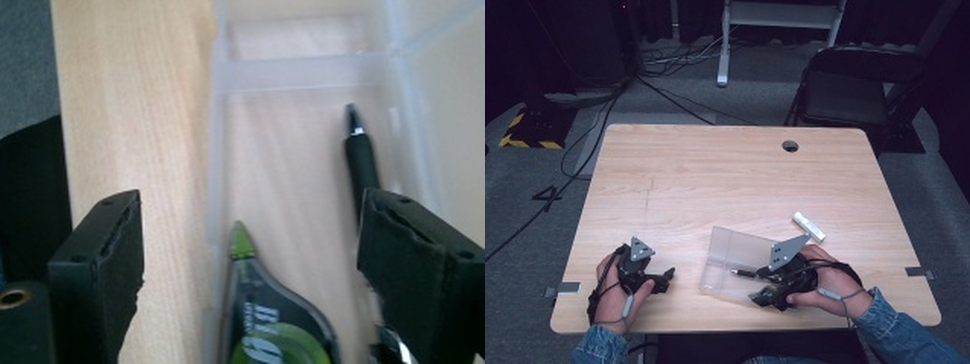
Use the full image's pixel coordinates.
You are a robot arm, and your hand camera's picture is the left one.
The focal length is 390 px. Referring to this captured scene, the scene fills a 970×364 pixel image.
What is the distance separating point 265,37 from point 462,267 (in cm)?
14.8

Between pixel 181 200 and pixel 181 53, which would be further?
pixel 181 53

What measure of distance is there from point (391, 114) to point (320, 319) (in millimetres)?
91

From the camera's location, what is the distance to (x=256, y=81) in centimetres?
17.8

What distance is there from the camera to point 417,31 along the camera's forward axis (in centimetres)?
18.1

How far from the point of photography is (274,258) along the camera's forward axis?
5.77 inches

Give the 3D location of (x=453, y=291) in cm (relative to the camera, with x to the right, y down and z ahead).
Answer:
(3.6, 1.9, 6.9)

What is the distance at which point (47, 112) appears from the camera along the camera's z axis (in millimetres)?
979

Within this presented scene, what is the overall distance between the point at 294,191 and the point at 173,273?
56mm

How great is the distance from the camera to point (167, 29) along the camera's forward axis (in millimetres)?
194

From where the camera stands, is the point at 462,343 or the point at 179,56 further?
the point at 179,56

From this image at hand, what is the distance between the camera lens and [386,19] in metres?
0.185

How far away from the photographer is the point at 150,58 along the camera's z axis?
187 mm

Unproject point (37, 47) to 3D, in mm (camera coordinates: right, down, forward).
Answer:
(-576, -377, 1065)

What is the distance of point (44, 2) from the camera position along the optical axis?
3.709 feet

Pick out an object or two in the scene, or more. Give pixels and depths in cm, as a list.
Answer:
- box [305, 58]: 17.8 cm
- black pen [361, 157]: 14.8 cm

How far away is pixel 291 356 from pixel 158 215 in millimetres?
73

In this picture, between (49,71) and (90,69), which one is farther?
(49,71)
